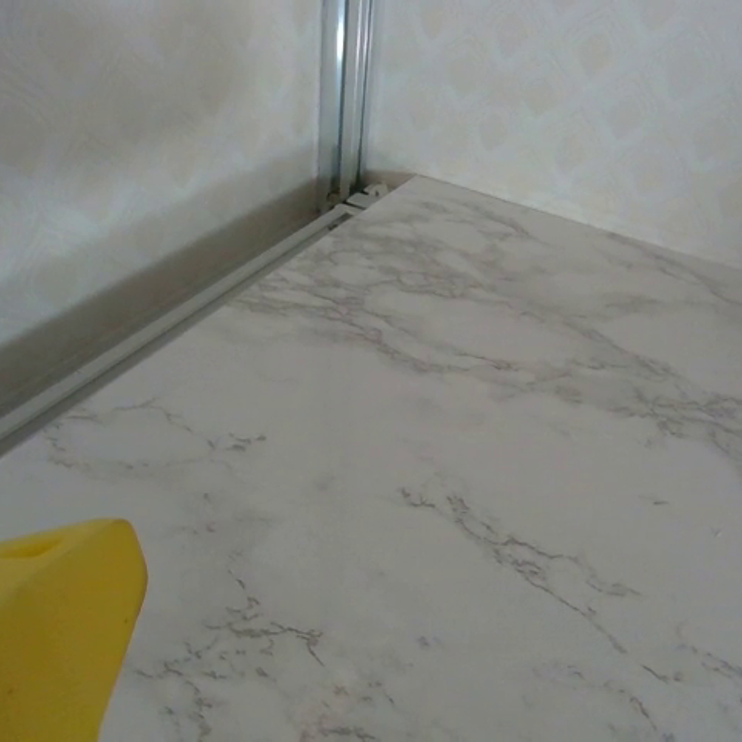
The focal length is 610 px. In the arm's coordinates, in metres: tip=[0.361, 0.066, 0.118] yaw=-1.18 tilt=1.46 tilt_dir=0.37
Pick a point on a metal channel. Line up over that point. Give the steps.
Metal channel: at (150, 333)
Going straight down, the gripper lands: below the image
Error right in the image: about -0.142 m
Error up in the image: about 0.201 m
Image right, in the arm's axes = (cos(yaw), sin(yaw)) = (cos(-1.18), sin(-1.18)) = (0.381, -0.925)
Image up, in the arm's axes = (-sin(yaw), cos(yaw)) = (0.925, 0.381)
Move = error right * image right + error up * image up = -0.142 * (0.381, -0.925) + 0.201 * (0.925, 0.381) = (0.132, 0.208) m
Target = tip + move = (0.361, 0.066) + (0.132, 0.208) = (0.493, 0.274) m
Length of the move = sqrt(0.132^2 + 0.208^2) = 0.246 m
Lined up already (within 0.02 m)? 0.246 >= 0.02, so no
